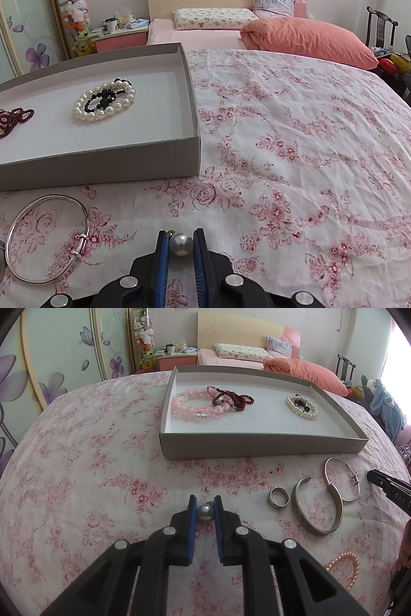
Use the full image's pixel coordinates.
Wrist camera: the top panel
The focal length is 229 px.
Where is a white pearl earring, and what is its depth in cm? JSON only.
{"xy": [181, 244], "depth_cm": 11.9}
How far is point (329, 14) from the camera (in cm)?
156.6
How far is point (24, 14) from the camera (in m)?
1.058
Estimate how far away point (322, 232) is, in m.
0.125
